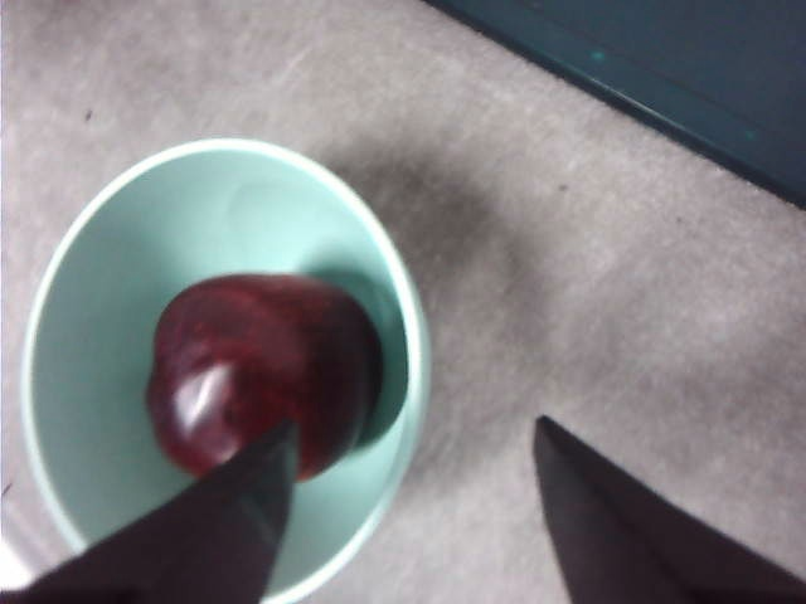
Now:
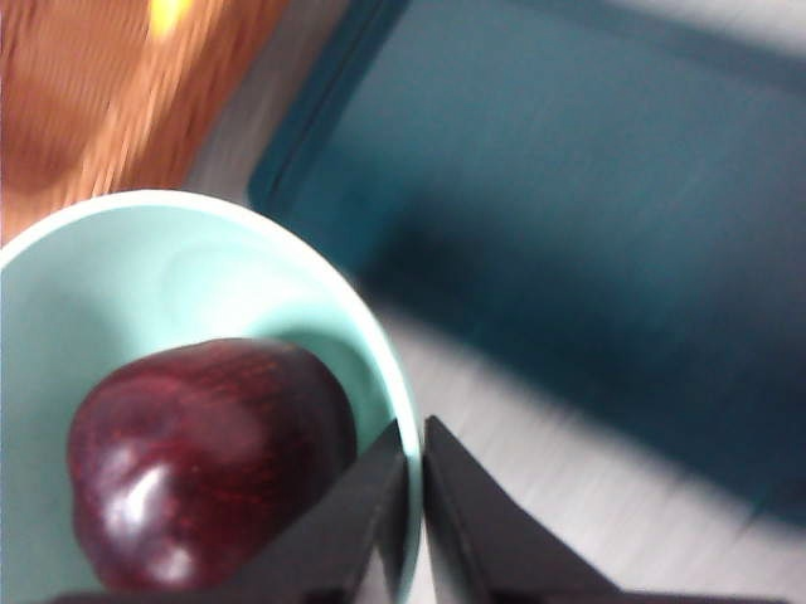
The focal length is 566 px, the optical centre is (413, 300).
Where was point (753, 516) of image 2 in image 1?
out of view
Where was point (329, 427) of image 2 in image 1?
moved
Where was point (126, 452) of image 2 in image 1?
moved
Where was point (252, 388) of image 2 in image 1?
moved
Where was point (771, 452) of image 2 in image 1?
out of view
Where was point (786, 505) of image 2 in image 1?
out of view
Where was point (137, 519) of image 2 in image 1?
moved
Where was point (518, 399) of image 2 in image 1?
[651, 147]
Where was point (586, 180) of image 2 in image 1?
out of view
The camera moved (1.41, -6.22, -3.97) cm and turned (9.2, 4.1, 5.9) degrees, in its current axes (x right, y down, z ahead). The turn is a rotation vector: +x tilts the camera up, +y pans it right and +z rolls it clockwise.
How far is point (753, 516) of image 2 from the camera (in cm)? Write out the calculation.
Match in image 1: out of view, so can't triangulate
Estimated depth: about 19.0 cm
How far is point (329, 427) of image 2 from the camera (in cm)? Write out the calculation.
Match in image 1: it moved, so can't triangulate
Estimated depth: about 13.5 cm
